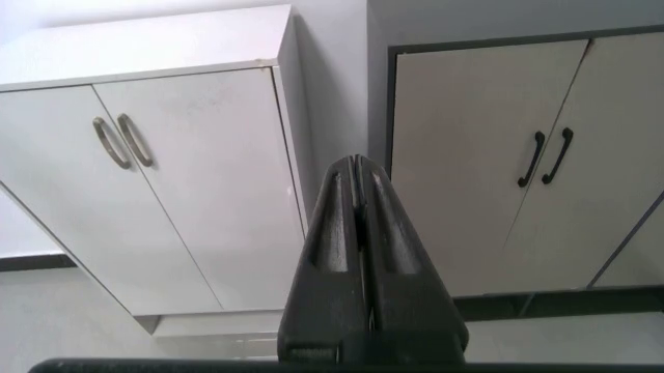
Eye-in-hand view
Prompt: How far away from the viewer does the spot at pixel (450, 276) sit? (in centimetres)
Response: About 86.7 centimeters

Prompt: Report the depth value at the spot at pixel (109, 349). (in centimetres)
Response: About 94.7 centimeters

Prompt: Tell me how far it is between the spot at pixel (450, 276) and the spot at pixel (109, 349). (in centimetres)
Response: About 96.4 centimeters

